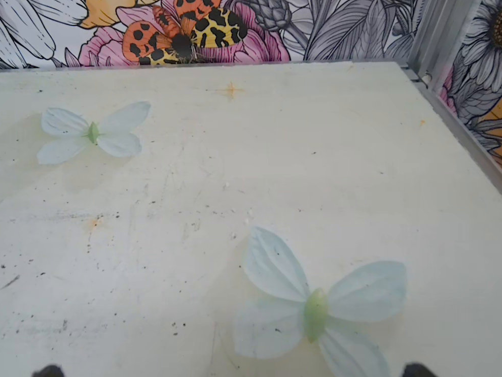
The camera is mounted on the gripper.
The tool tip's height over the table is 8.9 centimetres.
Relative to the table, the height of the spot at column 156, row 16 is 3.7 centimetres.
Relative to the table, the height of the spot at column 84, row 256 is 0.0 centimetres.
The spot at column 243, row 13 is 4.0 centimetres above the table.
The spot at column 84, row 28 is 2.7 centimetres above the table.
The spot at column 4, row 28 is 2.7 centimetres above the table.
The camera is 19.2 centimetres above the table.
